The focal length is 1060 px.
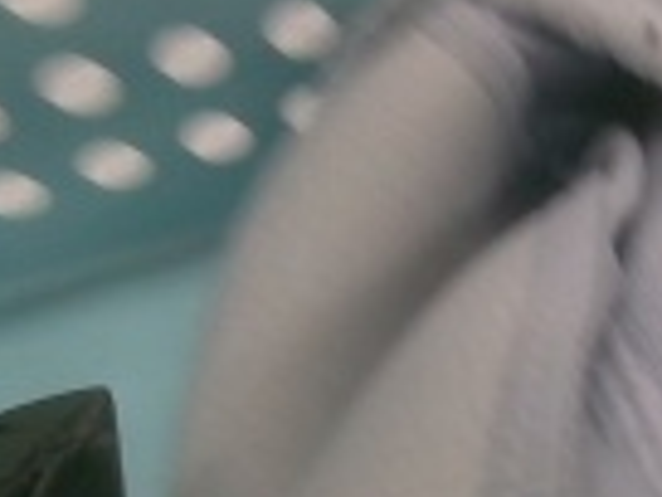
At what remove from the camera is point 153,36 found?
141 mm

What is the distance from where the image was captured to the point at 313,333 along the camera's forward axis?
109 millimetres

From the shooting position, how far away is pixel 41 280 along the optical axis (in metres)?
0.167

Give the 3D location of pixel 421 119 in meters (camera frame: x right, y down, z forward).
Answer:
(0.010, -0.014, 0.119)

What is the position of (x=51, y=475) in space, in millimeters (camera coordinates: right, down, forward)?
(-20, 17, 80)

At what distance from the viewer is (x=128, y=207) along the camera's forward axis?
0.162 m

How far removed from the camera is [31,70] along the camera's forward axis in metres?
0.140

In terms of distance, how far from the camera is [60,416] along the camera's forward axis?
0.088 meters

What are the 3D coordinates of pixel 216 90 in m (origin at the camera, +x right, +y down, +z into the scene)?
(-0.015, -0.021, 0.151)

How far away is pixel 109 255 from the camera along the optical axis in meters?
0.168

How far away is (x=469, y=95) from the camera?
0.120m

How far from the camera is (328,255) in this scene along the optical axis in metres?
0.112
